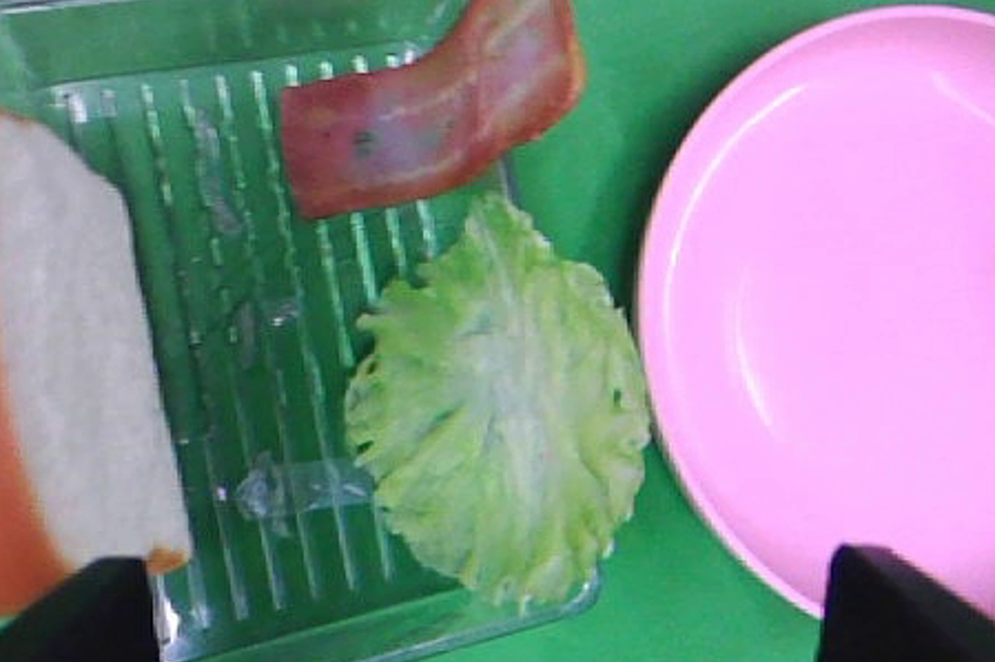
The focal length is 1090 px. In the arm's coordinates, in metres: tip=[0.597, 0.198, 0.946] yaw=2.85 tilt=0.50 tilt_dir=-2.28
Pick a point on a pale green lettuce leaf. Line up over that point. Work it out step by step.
Pale green lettuce leaf: at (497, 399)
Going straight down, the gripper lands at: (312, 509)
Error right in the picture ≈ 0.052 m
Error up in the picture ≈ 0.033 m
Picture right, in the arm's axes = (cos(yaw), sin(yaw)) = (cos(2.85), sin(2.85)) = (-0.958, 0.287)
Picture up, in the arm's axes = (-sin(yaw), cos(yaw)) = (-0.287, -0.958)
Move = error right × picture right + error up × picture up = 0.052 × (-0.958, 0.287) + 0.033 × (-0.287, -0.958) = (-0.059, -0.017) m
Goal = tip + move = (0.597, 0.198) + (-0.059, -0.017) = (0.538, 0.181) m
Length of the move = √((-0.059)² + (-0.017)²) = 0.061 m
Already lined up (within 0.02 m)? 0.061 ≥ 0.02, so no
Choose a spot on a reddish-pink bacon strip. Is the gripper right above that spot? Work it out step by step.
Reddish-pink bacon strip: at (384, 136)
Going straight down, the gripper lands at: (312, 509)
Error right in the picture ≈ 0.019 m
Error up in the picture ≈ 0.116 m
Picture right, in the arm's axes = (cos(yaw), sin(yaw)) = (cos(2.85), sin(2.85)) = (-0.958, 0.287)
Picture up, in the arm's axes = (-sin(yaw), cos(yaw)) = (-0.287, -0.958)
Move = error right × picture right + error up × picture up = 0.019 × (-0.958, 0.287) + 0.116 × (-0.287, -0.958) = (-0.051, -0.106) m
Goal = tip + move = (0.597, 0.198) + (-0.051, -0.106) = (0.546, 0.092) m
Length of the move = √((-0.051)² + (-0.106)²) = 0.118 m
Lined up (within 0.02 m)? 0.118 ≥ 0.02, so no
